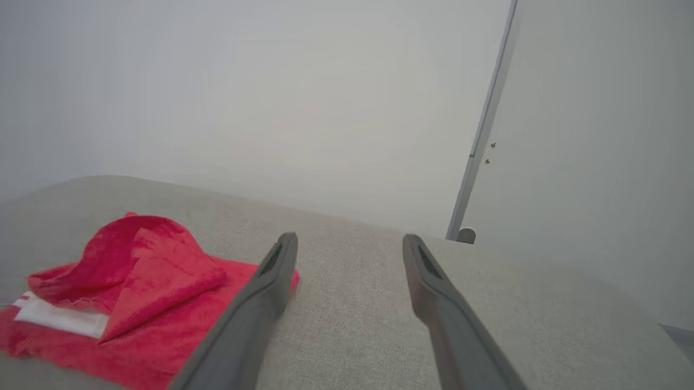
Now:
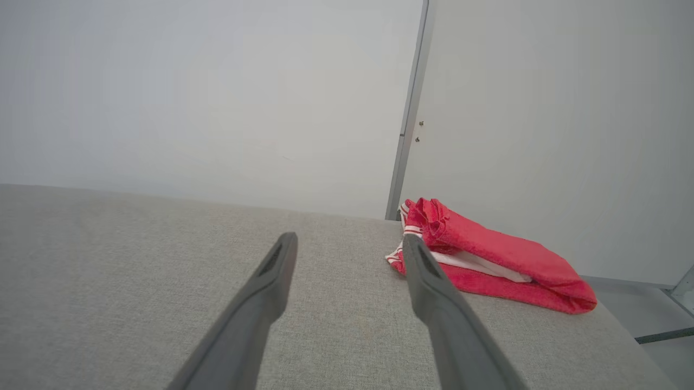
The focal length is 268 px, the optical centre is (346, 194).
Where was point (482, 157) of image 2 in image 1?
[559, 185]
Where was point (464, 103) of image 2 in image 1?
[542, 126]
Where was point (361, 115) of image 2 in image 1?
[430, 134]
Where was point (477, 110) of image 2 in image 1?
[557, 135]
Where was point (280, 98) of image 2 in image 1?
[354, 115]
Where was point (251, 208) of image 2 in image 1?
[321, 215]
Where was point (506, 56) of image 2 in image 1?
[594, 79]
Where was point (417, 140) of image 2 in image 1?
[487, 161]
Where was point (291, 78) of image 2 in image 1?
[366, 97]
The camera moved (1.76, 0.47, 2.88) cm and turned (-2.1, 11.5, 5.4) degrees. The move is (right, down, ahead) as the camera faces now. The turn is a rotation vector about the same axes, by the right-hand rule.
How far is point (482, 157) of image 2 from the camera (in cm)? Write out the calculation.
In image 1: (559, 185)
Lens distortion: small
With the camera's turn undone = (559, 185) rotated by (2.1, -11.5, -5.4) degrees = (481, 162)
Parallax in y = 162 - 157 = 5 px, too small to triangulate
Depth by eye ≈ 61.7 cm
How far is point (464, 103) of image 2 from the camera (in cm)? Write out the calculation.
In image 1: (542, 126)
Lens distortion: small
With the camera's turn undone = (542, 126) rotated by (2.1, -11.5, -5.4) degrees = (464, 110)
Parallax in y = 110 - 103 = 7 px, too small to triangulate
Depth by eye ≈ 56.0 cm
